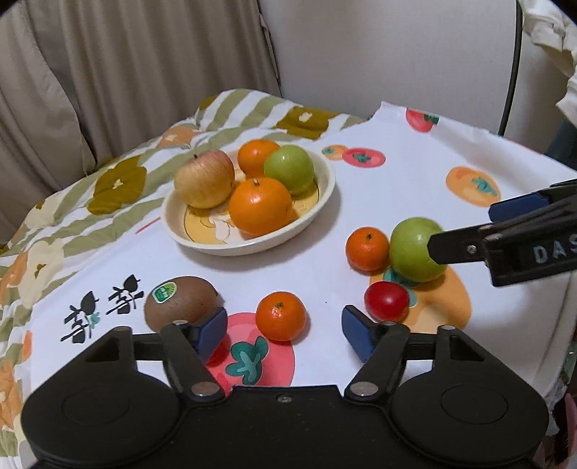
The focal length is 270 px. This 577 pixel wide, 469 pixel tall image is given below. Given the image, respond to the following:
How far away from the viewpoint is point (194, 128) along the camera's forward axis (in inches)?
41.24

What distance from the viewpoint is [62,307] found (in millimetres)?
252

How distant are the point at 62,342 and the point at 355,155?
45.5cm

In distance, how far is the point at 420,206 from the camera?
0.270 meters

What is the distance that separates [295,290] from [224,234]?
103 mm

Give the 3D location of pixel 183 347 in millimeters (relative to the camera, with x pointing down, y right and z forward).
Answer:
(33, -34, 83)

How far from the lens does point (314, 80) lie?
1084 millimetres

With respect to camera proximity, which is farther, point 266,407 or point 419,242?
point 419,242

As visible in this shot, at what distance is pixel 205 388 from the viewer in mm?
61

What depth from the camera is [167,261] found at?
0.275 metres

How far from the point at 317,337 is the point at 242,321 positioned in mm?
63

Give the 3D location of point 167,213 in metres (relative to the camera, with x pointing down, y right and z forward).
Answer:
(-0.042, -0.132, 0.283)

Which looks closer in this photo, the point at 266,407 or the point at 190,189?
the point at 266,407

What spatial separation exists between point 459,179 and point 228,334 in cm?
33.2

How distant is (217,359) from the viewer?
0.193m

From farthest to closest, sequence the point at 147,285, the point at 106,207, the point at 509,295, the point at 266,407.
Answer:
the point at 106,207, the point at 147,285, the point at 509,295, the point at 266,407

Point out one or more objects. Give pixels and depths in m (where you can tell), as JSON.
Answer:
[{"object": "kiwi", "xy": [180, 301], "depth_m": 0.193}, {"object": "cream bowl", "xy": [325, 188]}, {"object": "big green apple", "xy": [415, 249], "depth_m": 0.183}, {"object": "small tangerine", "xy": [280, 316], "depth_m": 0.180}, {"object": "pale red apple", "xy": [205, 179], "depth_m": 0.271}, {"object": "red cherry tomato", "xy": [387, 301], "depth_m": 0.181}]

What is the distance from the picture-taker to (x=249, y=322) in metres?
0.211
